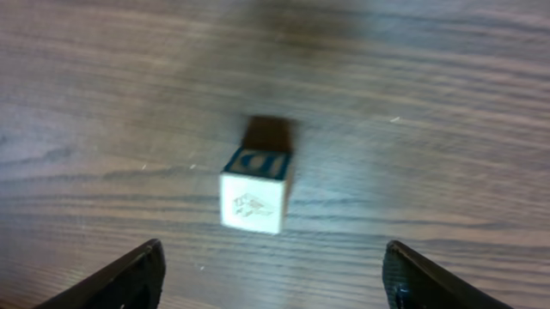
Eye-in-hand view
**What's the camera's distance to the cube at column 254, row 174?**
0.128m.

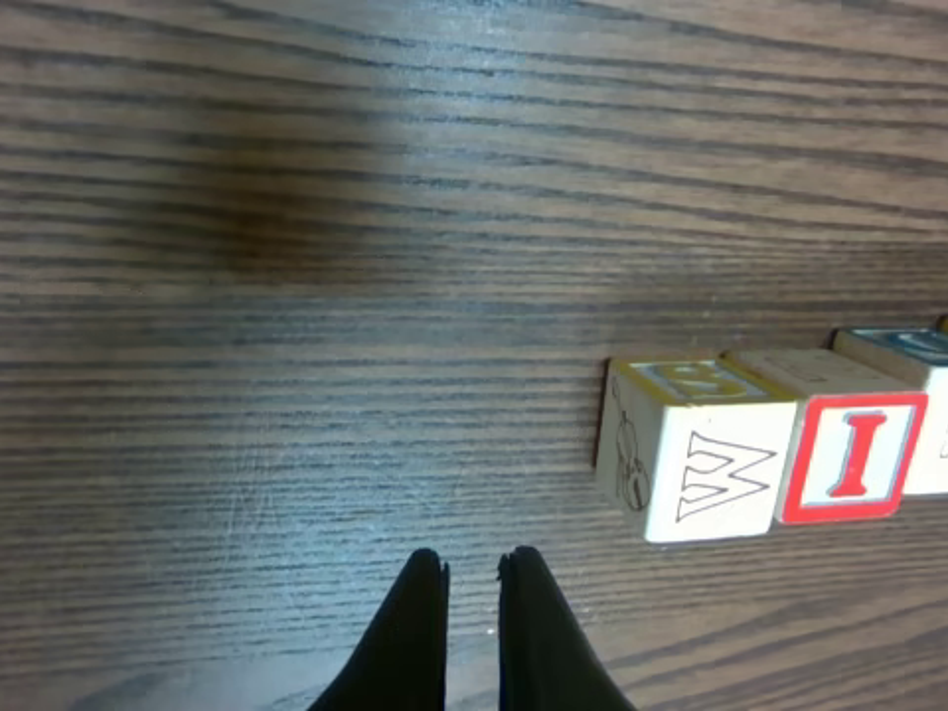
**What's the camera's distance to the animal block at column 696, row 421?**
0.123m.

